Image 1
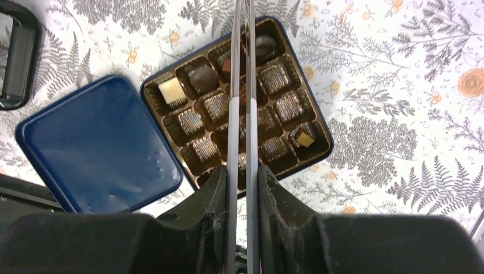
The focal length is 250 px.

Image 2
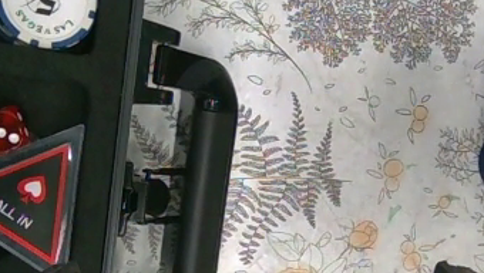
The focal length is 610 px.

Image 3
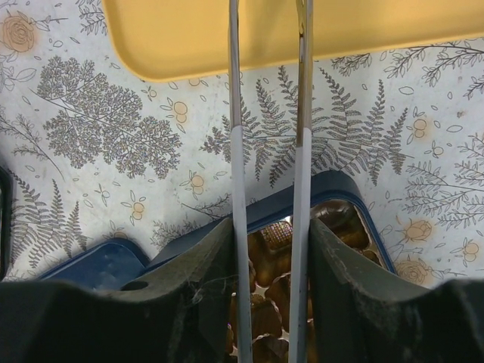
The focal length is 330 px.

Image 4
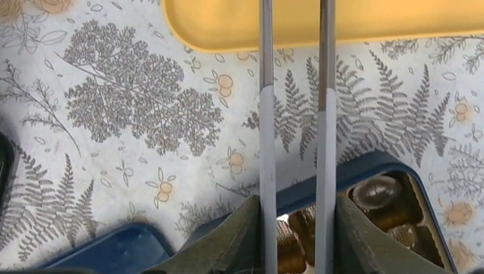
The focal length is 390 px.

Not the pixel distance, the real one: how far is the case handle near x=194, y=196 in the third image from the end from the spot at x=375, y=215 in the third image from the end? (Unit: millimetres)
118 mm.
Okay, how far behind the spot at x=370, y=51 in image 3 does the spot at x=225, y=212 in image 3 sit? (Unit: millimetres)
71 mm.
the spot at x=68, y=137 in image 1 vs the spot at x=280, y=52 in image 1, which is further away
The spot at x=68, y=137 in image 1.
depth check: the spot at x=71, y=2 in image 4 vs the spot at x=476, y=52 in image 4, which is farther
The spot at x=71, y=2 in image 4.
